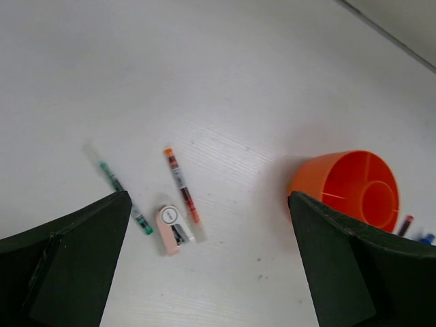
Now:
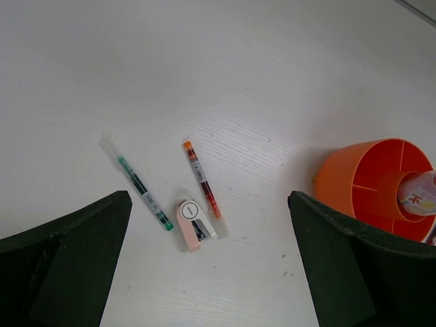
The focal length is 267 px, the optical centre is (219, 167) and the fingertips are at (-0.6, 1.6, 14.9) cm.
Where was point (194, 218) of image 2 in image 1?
[174, 222]
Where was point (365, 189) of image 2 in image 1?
[334, 196]
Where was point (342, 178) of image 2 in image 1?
[313, 186]
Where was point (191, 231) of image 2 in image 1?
[170, 236]
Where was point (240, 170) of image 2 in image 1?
[219, 177]
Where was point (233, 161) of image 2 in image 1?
[212, 168]
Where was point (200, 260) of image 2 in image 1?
[178, 264]
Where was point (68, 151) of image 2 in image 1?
[49, 156]
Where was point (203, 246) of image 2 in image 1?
[181, 250]
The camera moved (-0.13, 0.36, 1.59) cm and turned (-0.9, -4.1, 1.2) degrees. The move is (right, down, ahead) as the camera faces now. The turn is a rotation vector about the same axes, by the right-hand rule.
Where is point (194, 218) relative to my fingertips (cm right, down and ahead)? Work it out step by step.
In image 1: (174, 222)
Lens distortion: small
With the camera's turn undone = (174, 222) rotated by (0.9, 4.1, -1.2) degrees = (195, 218)
Shift in x = 195 - 194 = 1 px, too small to triangulate
Depth ≈ 33.4 cm
Right of the camera = (x - centre x) · depth / focal length = (194 - 219) · 33.4 / 267 = -3.1 cm
Down from the camera = (y - centre y) · depth / focal length = (218 - 167) · 33.4 / 267 = 6.4 cm
Offset = (right, down, depth) - fingertips = (-3.1, 6.4, 33.4) - (-0.6, 1.6, 14.9) = (-2.5, 4.8, 18.5) cm
Is that point where the fingertips would close? no
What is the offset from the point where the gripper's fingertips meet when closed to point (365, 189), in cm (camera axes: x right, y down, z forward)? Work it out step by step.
In image 1: (334, 196)
Lens distortion: small
With the camera's turn undone = (334, 196) rotated by (0.9, 4.1, -1.2) degrees = (358, 190)
Shift in x = 358 - 365 = -7 px, too small to triangulate
Depth ≈ 32.7 cm
Right of the camera = (x - centre x) · depth / focal length = (365 - 219) · 32.7 / 267 = 17.9 cm
Down from the camera = (y - centre y) · depth / focal length = (189 - 167) · 32.7 / 267 = 2.7 cm
Offset = (right, down, depth) - fingertips = (17.9, 2.7, 32.7) - (-0.6, 1.6, 14.9) = (18.5, 1.1, 17.8) cm
Is that point where the fingertips would close? no
